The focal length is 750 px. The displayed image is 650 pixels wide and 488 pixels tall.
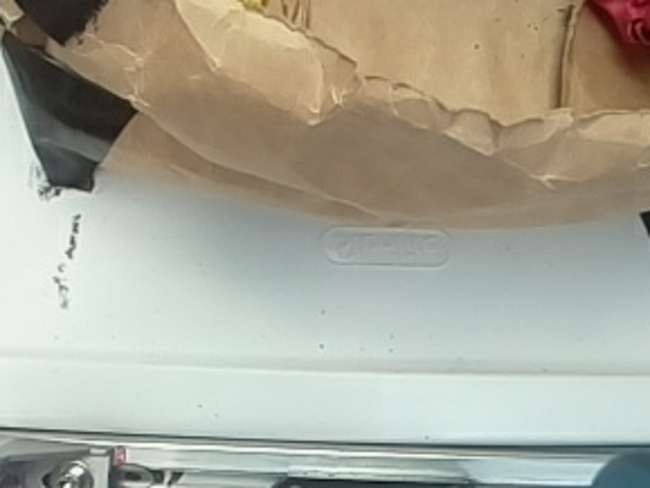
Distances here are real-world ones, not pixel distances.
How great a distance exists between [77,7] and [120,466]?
176 millimetres

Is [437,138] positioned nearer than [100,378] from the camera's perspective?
Yes

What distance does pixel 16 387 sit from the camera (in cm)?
27.7

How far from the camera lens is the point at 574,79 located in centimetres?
29.2

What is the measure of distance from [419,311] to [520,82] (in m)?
0.098

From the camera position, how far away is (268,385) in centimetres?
28.2

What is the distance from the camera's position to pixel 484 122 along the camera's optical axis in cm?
15.8

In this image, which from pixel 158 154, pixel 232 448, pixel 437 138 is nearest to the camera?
pixel 437 138

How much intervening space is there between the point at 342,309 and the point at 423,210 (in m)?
0.104

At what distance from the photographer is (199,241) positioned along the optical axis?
286 millimetres

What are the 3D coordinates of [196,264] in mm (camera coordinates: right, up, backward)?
(-49, -8, -285)

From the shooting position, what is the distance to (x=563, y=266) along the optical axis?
29.2 centimetres

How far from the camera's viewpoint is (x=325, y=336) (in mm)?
284

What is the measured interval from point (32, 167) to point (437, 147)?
7.37 inches

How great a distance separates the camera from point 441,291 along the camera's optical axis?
28.8 centimetres

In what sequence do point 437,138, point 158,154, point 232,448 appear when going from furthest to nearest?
point 232,448, point 158,154, point 437,138

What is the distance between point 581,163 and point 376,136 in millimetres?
45

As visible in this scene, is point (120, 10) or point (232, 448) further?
point (232, 448)

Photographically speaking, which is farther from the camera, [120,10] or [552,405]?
[552,405]

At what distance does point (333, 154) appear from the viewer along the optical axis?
0.174 metres

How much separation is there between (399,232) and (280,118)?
13.1 cm

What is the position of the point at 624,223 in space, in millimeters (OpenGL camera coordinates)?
(117, 8, -294)

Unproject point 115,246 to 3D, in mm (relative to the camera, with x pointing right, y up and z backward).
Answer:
(-81, -1, -284)
